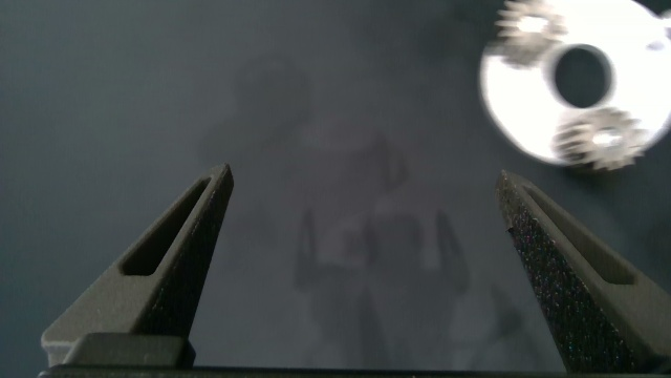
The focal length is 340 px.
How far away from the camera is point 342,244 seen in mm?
267

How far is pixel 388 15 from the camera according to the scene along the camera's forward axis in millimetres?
278

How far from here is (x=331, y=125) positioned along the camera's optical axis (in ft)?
0.903

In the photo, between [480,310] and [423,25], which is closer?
[480,310]

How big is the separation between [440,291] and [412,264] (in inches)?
1.15

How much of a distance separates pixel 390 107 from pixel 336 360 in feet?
0.662

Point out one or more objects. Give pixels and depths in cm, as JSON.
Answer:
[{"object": "disc", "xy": [525, 89], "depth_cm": 25.8}]

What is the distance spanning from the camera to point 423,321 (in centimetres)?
25.7

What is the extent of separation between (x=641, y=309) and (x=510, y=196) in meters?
0.051

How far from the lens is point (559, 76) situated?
0.259 m

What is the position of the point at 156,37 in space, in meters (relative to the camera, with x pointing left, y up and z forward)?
(0.155, 0.132, 0.294)

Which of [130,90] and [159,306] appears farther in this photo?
[130,90]

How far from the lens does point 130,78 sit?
11.53 inches

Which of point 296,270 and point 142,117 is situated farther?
point 142,117

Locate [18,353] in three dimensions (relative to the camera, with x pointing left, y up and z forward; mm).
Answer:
(262, -136, 280)

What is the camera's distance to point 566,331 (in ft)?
0.283

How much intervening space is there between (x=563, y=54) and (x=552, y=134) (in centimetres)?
6.5

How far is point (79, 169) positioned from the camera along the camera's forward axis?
290 mm
